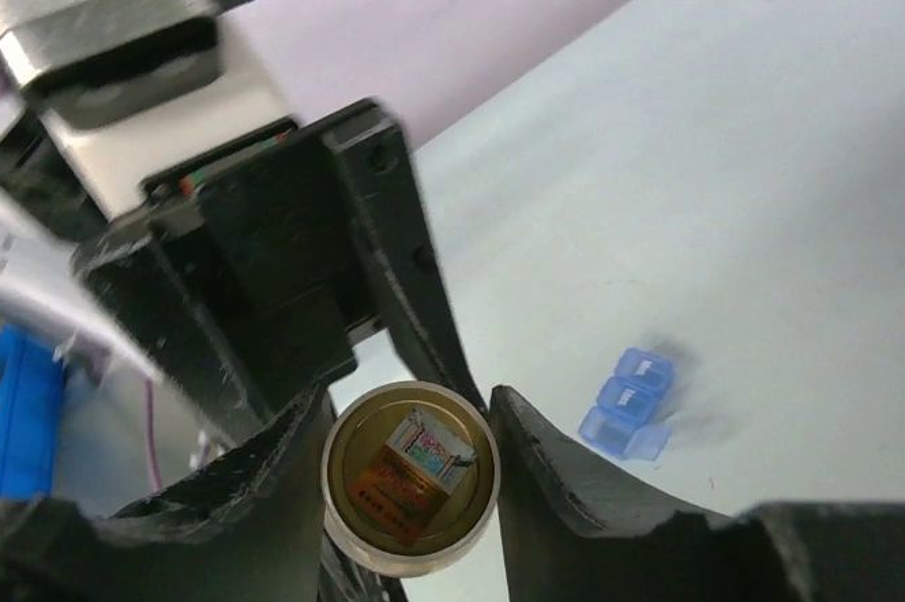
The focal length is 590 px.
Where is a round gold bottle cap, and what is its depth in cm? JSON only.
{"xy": [409, 474], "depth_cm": 12.6}
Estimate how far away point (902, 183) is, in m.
0.472
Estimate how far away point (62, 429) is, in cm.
79.6
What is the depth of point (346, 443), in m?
0.128
